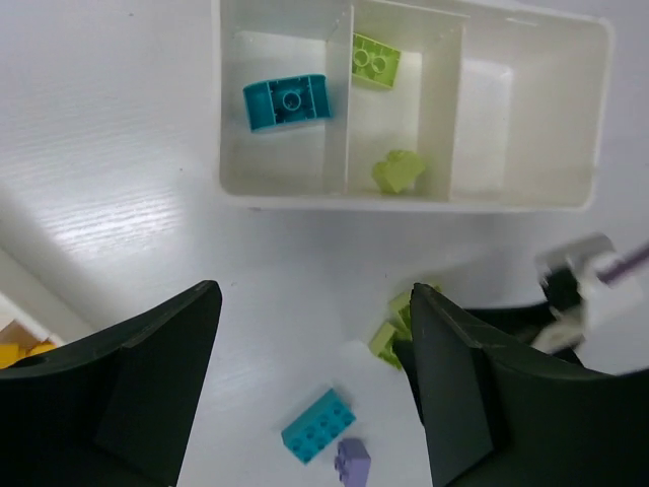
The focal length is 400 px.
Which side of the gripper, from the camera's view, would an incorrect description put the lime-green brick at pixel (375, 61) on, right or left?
Left
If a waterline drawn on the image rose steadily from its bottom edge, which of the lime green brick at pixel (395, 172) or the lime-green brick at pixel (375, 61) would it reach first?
The lime green brick
